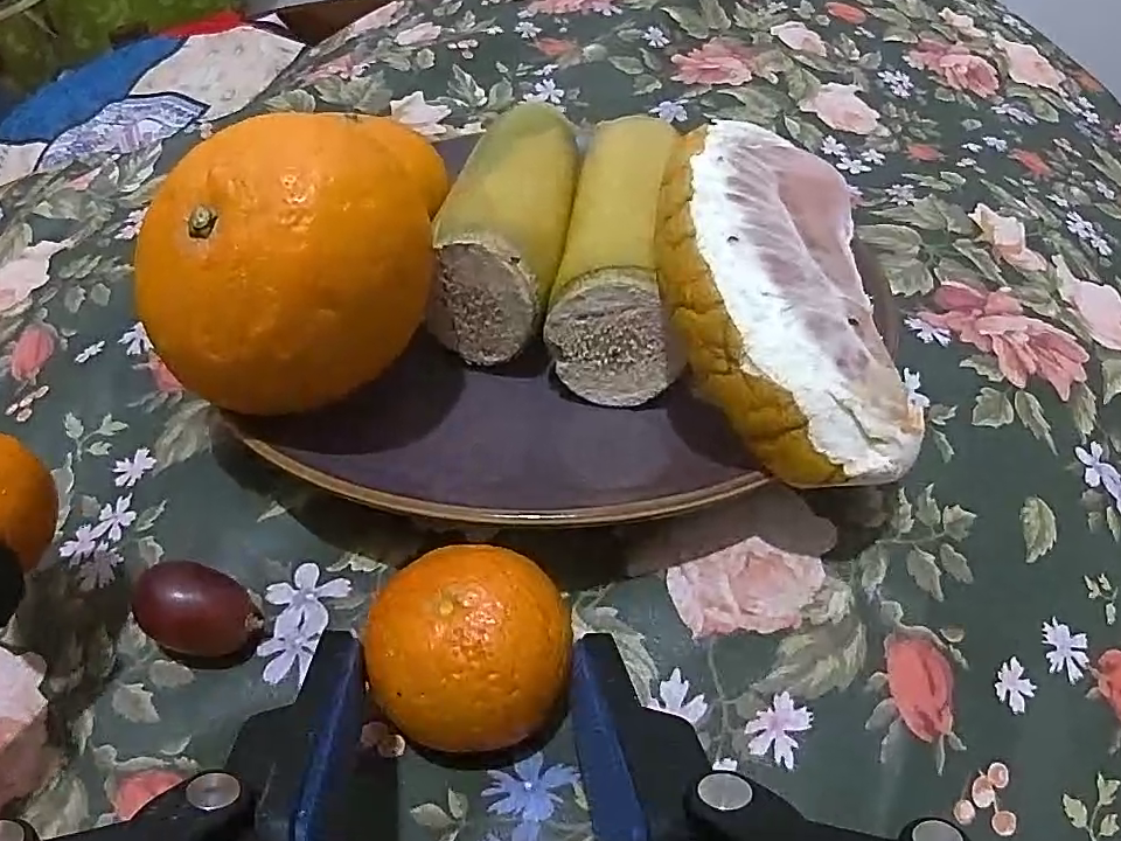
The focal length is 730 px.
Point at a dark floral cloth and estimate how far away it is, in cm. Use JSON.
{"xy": [1062, 643], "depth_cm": 11.4}
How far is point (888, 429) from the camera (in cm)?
11.2
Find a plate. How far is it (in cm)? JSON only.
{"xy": [452, 442], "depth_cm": 16.4}
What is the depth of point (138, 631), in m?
0.15
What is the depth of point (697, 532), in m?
0.14
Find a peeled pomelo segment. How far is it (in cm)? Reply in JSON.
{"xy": [757, 273], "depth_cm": 12.4}
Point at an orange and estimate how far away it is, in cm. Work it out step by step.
Pixel: (471, 632)
Opposite edges: (461, 751), (471, 546)
Apparent size = √((471 − 461)² + (751 − 546)²) = 205 px
True size ≈ 3.4 cm
Distance from the camera = focal length × true size / apparent size = 730 × 3.4 / 205 = 12.1 cm
